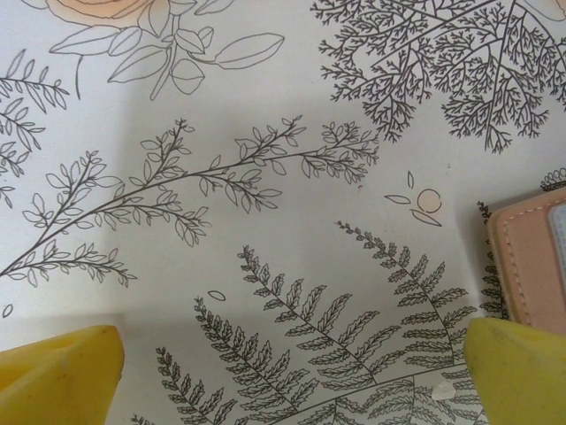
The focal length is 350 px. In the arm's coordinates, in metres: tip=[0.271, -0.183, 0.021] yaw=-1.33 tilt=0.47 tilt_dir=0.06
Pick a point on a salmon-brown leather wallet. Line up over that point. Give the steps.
Salmon-brown leather wallet: at (527, 230)
Spot straight below the gripper: (290, 330)
Offset right in the image ≈ 0.070 m
Offset up in the image ≈ 0.028 m
Image right, in the arm's axes = (cos(yaw), sin(yaw)) = (cos(-1.33), sin(-1.33)) = (0.238, -0.971)
Image up, in the arm's axes = (-sin(yaw), cos(yaw)) = (0.971, 0.238)
Move = offset right × image right + offset up × image up = 0.070 × (0.238, -0.971) + 0.028 × (0.971, 0.238) = (0.044, -0.061) m
Goal = tip + move = (0.271, -0.183) + (0.044, -0.061) = (0.315, -0.244) m
Distance to move = √(0.044² + (-0.061)²) = 0.075 m
Lined up to begin with (within 0.02 m)? 0.075 ≥ 0.02, so no
